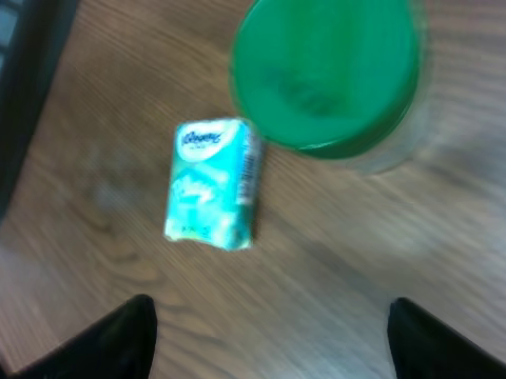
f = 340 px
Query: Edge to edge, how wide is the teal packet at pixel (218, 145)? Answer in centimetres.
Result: 5.0 cm
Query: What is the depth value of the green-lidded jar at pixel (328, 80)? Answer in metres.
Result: 0.108 m
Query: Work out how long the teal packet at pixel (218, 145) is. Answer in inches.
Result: 2.8 in
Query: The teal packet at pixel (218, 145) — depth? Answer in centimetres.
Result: 19.4 cm
